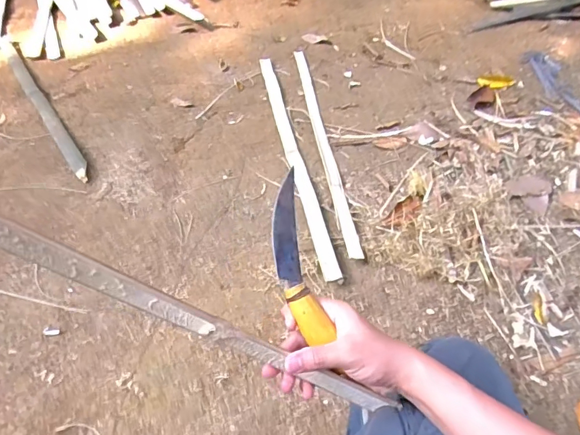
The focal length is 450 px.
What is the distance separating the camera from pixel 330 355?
16.65 inches

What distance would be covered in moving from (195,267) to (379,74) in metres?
0.919

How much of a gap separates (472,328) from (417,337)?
0.107 m

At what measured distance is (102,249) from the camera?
0.986 m

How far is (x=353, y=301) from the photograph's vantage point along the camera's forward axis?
0.902 metres

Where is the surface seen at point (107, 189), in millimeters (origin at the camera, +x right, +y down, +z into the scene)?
(-448, -69, 1100)

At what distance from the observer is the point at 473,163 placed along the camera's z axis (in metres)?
1.128

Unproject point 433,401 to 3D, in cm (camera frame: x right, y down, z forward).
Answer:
(13.5, 17.3, 42.2)

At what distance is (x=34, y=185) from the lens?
110.8 cm

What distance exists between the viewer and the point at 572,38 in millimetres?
1649

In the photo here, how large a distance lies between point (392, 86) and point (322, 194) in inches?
22.35

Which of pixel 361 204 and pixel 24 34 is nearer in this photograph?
pixel 361 204

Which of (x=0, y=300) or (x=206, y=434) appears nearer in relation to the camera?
(x=206, y=434)

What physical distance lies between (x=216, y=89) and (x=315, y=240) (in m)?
0.699

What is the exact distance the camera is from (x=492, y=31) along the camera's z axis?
5.425 feet

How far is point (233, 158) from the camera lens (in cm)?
118.8

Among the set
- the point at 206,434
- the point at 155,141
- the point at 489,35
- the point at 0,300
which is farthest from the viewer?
the point at 489,35

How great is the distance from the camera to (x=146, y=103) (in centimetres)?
135.1

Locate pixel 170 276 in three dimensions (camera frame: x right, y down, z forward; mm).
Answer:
(-253, 125, 946)

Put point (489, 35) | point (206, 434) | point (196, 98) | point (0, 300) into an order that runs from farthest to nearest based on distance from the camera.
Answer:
point (489, 35) > point (196, 98) > point (0, 300) > point (206, 434)

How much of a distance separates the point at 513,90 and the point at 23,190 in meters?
1.416

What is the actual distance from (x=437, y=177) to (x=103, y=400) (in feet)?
2.749

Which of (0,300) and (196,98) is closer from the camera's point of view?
(0,300)
